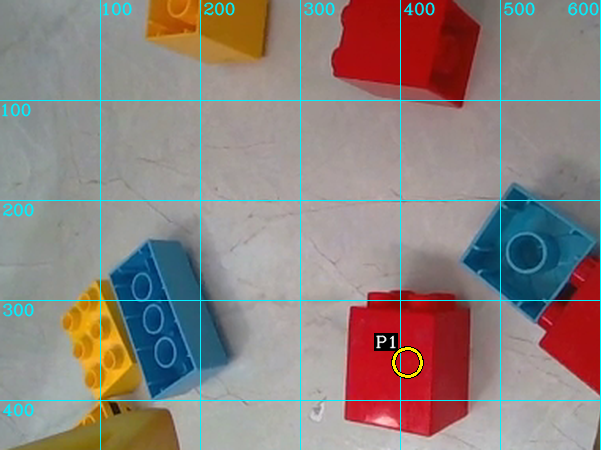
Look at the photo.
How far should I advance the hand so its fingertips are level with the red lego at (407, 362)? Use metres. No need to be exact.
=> 0.09 m
